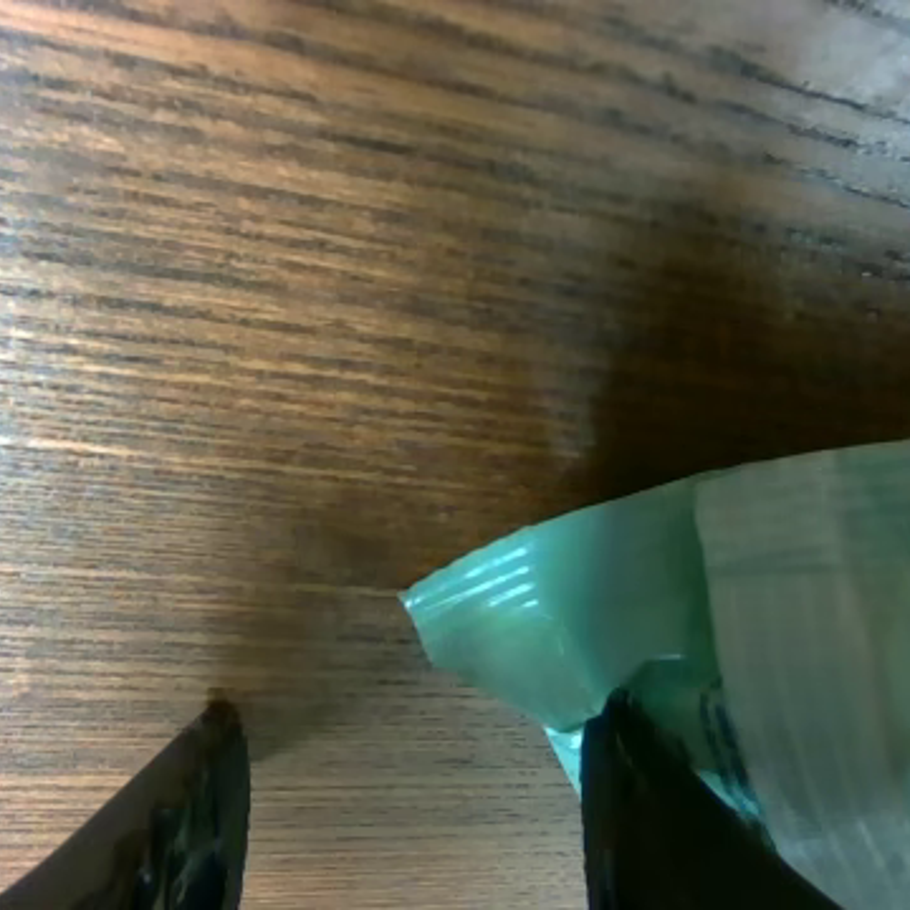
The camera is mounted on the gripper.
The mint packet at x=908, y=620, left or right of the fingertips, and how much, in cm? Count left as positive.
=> -4.8
